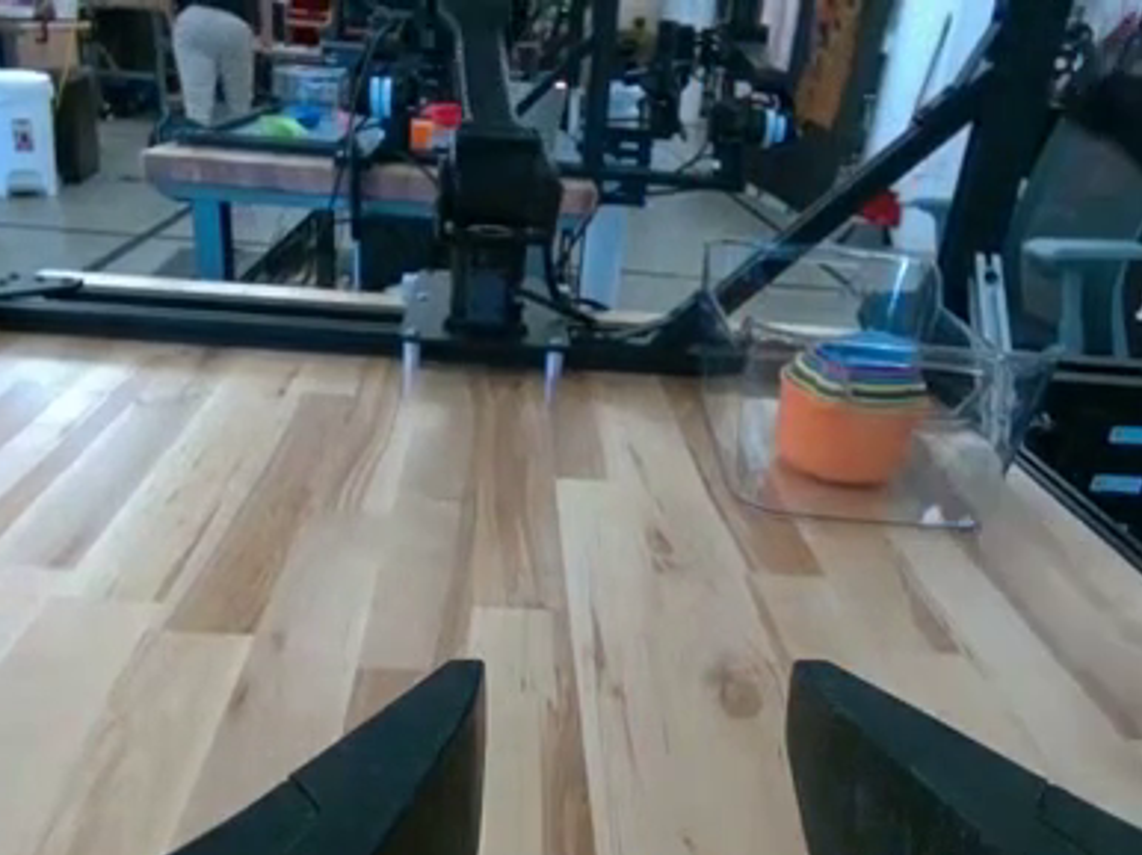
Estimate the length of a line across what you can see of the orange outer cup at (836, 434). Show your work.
True span ≈ 7.2 cm
Edge pixels: (777, 424), (908, 447)
Span in the image = √((908 − 777)² + (447 − 424)²) = 133 px
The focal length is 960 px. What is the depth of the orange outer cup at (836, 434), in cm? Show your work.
Depth = focal length × true span ÷ span in the image = 960 × 7.2 ÷ 133 = 52.0 cm
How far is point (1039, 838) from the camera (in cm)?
6.7
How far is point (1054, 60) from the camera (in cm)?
65.9
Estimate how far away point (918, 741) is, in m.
0.085
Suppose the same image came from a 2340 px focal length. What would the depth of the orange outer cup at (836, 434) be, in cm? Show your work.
Depth = focal length × true span ÷ span in the image = 2340 × 7.2 ÷ 133 = 126.7 cm
